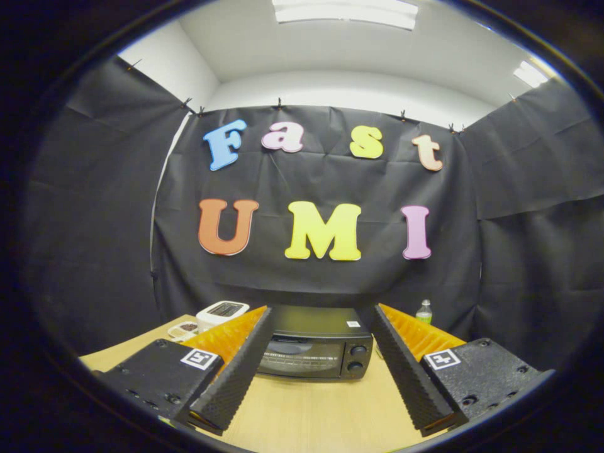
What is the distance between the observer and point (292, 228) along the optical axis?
1.039m

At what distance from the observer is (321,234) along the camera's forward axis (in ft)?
3.361

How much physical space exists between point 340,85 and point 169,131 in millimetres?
1417

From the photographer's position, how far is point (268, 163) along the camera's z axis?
115.0cm

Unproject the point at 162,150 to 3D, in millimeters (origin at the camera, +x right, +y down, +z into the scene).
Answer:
(-962, -595, 1067)

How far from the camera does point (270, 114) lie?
125.8cm

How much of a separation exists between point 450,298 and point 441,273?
188mm

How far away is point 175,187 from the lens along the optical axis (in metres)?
1.066

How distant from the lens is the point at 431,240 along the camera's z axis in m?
0.984

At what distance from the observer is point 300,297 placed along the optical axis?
36.29 inches

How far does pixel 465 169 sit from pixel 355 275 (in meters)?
1.159

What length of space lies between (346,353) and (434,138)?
162.6 centimetres

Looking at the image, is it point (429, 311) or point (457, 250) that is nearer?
point (429, 311)

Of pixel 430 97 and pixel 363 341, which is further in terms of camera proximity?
pixel 430 97

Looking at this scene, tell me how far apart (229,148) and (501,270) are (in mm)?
1850

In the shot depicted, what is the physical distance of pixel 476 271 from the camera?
0.876 m

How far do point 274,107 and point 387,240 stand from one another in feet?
4.253

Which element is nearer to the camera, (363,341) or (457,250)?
(363,341)

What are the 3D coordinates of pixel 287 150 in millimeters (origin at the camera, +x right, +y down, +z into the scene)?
(-100, -530, 1175)

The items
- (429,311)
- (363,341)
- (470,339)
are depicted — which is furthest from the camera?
(470,339)

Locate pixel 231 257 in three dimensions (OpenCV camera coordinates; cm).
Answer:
(-35.8, 17.1, 98.5)

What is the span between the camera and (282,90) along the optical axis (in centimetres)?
135.0

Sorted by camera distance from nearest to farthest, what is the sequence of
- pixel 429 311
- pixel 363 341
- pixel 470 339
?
pixel 363 341, pixel 429 311, pixel 470 339
